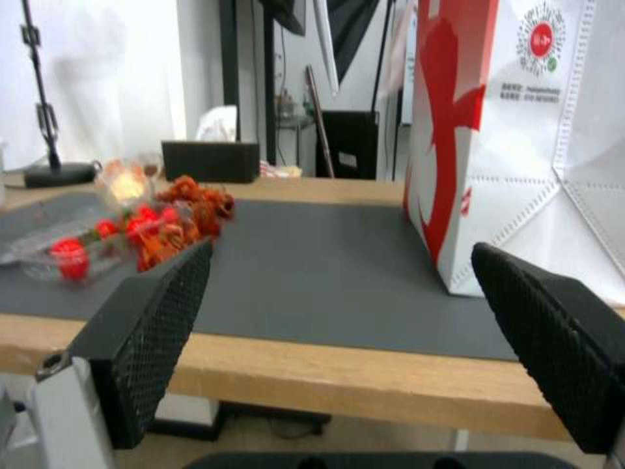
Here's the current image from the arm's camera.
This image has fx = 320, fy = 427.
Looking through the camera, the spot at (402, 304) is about 32cm away.
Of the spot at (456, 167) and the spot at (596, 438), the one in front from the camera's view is the spot at (596, 438).
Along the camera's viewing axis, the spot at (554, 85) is 28cm out.
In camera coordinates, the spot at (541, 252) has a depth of 31cm.
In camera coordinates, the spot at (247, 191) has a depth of 74cm.
